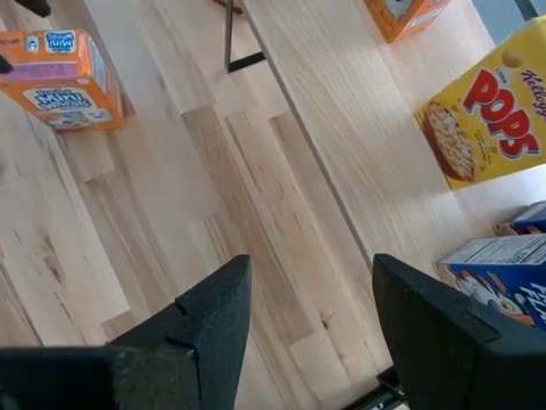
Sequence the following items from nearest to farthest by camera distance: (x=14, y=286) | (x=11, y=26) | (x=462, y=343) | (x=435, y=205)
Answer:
(x=462, y=343) < (x=435, y=205) < (x=14, y=286) < (x=11, y=26)

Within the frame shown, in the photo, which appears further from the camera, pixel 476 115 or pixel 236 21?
pixel 236 21

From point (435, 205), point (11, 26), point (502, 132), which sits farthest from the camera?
point (11, 26)

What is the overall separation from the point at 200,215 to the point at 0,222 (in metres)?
0.202

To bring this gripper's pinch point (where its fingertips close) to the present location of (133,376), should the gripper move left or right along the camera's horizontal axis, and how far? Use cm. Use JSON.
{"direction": "left", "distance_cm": 2.9}

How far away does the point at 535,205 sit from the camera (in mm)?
291

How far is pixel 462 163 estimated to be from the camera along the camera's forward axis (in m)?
0.272

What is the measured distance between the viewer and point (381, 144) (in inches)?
11.57

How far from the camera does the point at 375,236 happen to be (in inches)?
11.12

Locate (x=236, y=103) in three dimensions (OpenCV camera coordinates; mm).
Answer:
(-43, -120, 435)

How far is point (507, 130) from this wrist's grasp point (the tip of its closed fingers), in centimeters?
18.7

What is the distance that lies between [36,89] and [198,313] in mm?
317

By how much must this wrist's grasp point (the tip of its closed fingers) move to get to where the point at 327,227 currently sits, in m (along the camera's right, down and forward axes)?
(0.050, 0.007, 0.321)

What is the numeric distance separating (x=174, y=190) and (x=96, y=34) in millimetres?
202

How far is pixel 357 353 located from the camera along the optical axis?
414mm

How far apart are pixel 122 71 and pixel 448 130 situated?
1.153 ft

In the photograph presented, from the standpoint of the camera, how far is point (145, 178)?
0.408m

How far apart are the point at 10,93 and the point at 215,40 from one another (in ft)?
0.746

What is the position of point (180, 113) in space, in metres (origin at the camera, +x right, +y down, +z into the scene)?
(-0.106, -0.105, 0.424)

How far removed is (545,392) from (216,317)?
0.052 m

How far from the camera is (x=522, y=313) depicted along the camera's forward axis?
0.705 ft

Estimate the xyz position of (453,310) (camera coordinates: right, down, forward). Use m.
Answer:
(0.034, 0.020, 0.068)

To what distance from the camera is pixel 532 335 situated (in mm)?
59

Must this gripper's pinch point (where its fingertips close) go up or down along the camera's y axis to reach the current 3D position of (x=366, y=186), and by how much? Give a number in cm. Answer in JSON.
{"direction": "up", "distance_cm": 3.3}

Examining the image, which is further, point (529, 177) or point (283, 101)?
point (283, 101)

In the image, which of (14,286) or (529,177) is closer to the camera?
(529,177)

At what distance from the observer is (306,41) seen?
0.298 meters
